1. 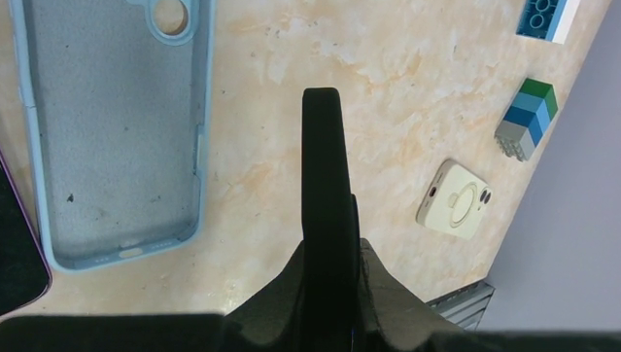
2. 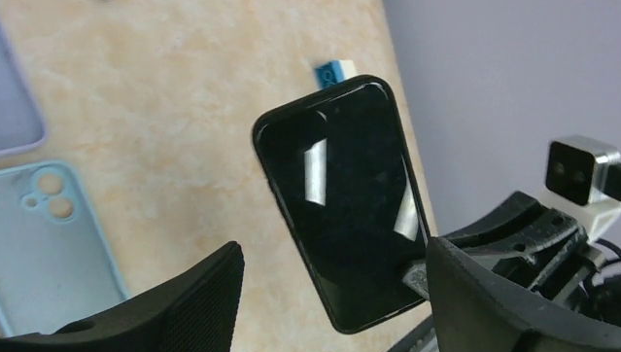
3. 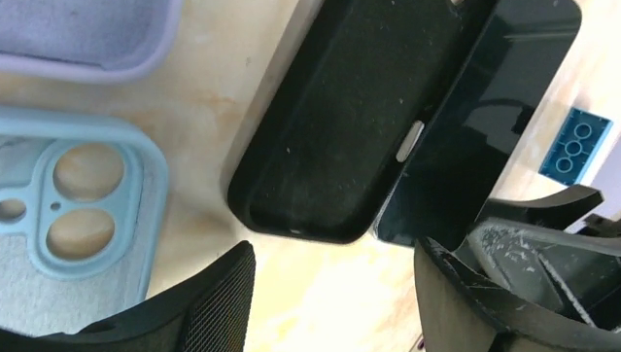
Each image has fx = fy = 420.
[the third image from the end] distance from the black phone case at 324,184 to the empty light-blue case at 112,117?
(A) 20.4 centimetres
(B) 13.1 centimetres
B
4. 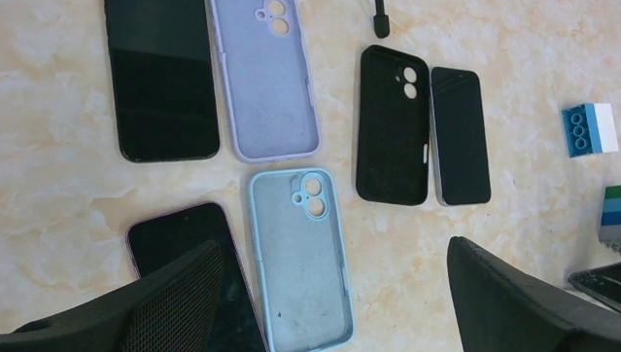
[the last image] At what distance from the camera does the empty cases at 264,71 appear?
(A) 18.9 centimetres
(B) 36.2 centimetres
B
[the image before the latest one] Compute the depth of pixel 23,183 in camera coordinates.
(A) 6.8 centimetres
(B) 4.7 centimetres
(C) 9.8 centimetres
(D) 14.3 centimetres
C
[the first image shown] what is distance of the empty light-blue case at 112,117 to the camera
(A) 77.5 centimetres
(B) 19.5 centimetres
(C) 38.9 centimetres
B
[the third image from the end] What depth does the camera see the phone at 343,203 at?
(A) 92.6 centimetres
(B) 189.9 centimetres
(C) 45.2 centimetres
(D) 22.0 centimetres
D
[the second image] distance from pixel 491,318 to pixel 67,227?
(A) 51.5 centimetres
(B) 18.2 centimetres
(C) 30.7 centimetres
C
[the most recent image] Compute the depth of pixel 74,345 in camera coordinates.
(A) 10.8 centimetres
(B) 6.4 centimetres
B
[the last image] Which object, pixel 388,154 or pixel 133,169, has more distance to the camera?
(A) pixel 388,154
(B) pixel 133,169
A
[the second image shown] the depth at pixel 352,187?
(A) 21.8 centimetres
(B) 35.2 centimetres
A
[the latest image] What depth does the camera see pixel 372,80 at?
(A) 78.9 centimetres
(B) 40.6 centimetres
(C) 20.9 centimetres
B
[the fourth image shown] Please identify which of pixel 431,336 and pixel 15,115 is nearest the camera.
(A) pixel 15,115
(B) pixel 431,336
A
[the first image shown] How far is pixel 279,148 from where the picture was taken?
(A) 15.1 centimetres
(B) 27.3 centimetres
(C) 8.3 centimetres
B
